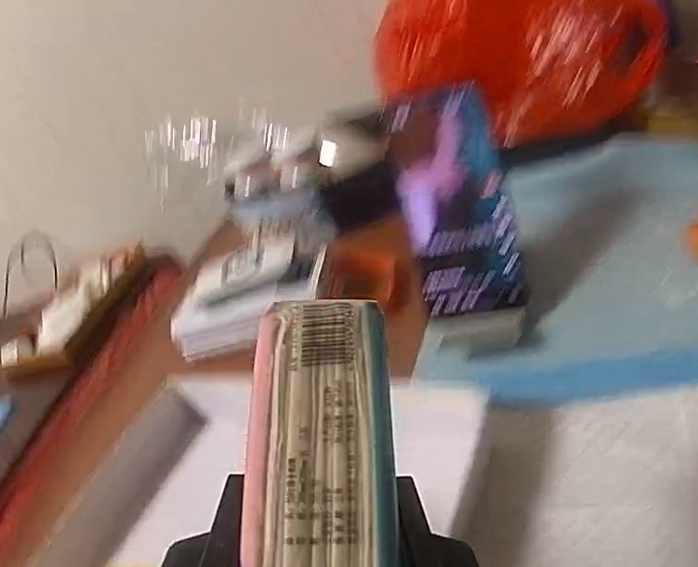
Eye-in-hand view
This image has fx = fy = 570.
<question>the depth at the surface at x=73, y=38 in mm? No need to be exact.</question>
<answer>806</answer>
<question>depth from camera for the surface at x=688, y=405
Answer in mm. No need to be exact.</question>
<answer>280</answer>
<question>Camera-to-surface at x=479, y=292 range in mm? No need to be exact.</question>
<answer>390</answer>
